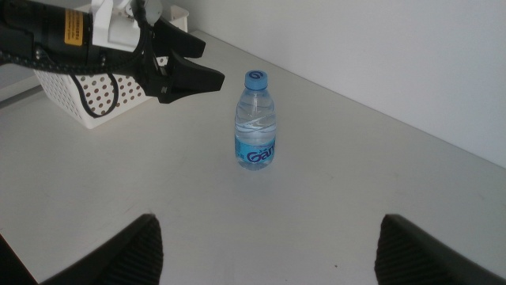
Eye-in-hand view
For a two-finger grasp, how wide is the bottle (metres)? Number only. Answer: 0.061
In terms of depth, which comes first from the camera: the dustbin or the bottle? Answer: bottle
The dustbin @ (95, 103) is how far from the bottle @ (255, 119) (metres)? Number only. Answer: 0.298
